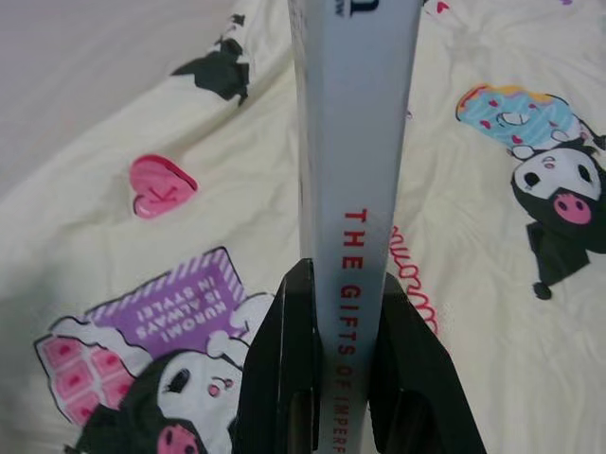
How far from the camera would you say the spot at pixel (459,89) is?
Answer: ~49.9 cm
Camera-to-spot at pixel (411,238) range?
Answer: ~39.4 cm
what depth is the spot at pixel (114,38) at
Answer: ~60.6 cm
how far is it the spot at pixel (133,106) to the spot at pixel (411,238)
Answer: ~33.9 cm
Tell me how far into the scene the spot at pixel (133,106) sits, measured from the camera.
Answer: ~43.2 cm
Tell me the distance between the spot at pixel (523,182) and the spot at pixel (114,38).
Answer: ~62.4 cm
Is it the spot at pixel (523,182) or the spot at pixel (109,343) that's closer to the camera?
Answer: the spot at pixel (109,343)
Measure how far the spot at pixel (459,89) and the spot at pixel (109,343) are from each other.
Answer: ~49.3 cm
